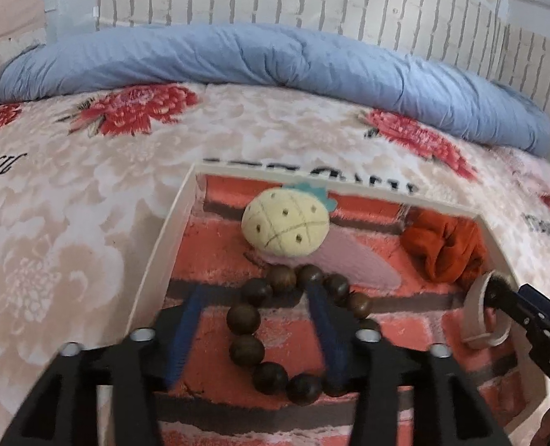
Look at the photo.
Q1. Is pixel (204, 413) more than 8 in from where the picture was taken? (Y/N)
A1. N.

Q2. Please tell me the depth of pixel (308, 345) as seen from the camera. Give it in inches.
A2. 5.6 in.

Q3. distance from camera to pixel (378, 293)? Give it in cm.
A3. 17.8 cm.

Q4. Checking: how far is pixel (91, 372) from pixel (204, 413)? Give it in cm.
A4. 7.5 cm.

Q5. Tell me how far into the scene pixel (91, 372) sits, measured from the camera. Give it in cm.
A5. 5.5 cm.

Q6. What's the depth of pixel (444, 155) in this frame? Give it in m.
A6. 0.416 m.

